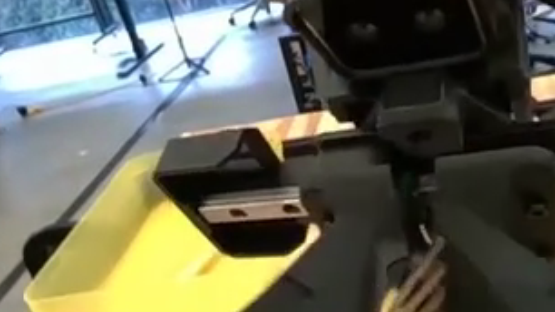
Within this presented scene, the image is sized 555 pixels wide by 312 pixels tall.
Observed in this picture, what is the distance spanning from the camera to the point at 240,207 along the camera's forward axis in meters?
0.195

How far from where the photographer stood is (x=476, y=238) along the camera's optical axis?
86mm

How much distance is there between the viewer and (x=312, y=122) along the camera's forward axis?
2.647 feet

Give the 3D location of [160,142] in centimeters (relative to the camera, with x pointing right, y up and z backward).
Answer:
(-59.4, 7.5, -315.2)

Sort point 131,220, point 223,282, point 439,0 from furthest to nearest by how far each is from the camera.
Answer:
point 131,220
point 223,282
point 439,0

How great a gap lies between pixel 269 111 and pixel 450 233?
10.031ft

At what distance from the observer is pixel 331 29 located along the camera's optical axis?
14.9 centimetres

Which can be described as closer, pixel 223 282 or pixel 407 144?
pixel 407 144

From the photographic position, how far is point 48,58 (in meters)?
5.110

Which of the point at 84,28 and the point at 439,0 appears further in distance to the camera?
the point at 84,28

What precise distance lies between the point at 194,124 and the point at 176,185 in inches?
121.41

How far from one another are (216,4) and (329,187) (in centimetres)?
466.6

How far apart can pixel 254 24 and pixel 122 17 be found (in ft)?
3.287

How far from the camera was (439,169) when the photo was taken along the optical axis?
0.483 feet

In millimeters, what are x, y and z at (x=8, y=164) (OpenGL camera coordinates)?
(-1481, -39, -3468)

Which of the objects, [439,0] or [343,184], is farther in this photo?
[343,184]

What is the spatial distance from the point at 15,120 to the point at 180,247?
12.860 feet

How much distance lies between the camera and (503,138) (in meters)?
0.160

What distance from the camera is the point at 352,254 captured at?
0.081m

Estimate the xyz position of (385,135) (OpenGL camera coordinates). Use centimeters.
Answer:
(3.1, 0.6, -16.2)

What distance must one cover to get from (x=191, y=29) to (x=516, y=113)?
475.8 cm

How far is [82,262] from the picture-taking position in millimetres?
584

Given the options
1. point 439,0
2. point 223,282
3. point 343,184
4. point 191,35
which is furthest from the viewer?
point 191,35
